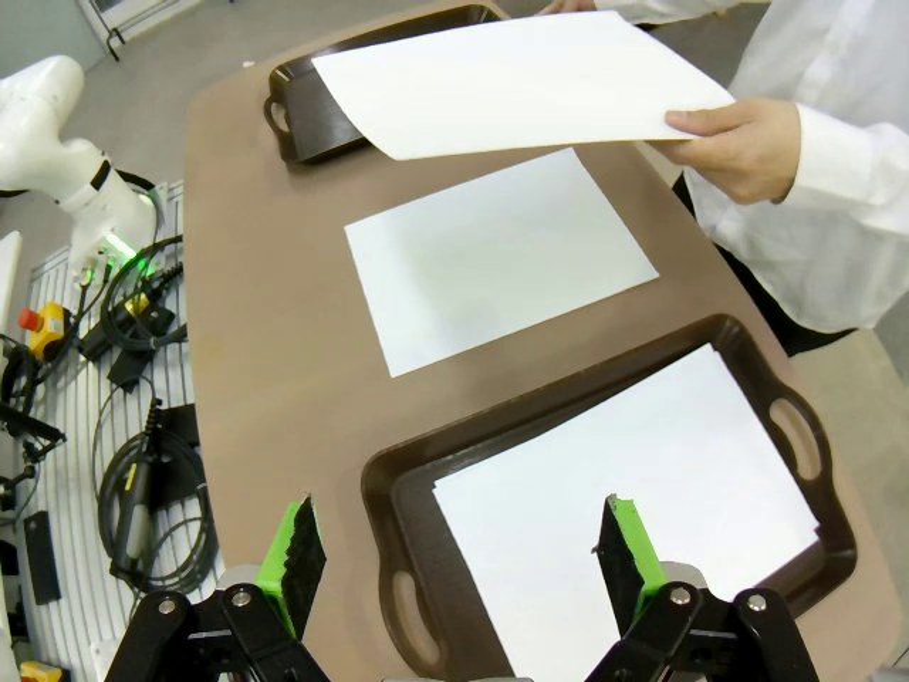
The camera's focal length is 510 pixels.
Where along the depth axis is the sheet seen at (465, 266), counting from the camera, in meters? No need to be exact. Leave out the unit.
0.54
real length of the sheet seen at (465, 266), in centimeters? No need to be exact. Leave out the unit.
29
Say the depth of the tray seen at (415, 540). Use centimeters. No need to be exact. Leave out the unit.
42
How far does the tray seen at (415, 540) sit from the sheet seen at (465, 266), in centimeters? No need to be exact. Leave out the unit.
28
